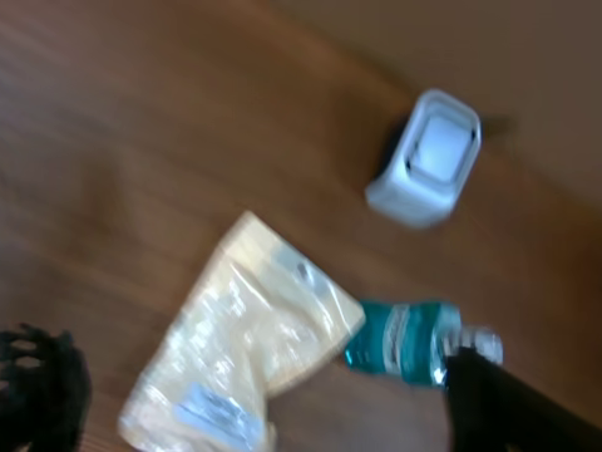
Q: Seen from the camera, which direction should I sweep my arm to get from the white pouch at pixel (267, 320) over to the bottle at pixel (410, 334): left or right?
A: right
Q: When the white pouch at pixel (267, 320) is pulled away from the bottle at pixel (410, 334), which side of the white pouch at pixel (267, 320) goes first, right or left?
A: left
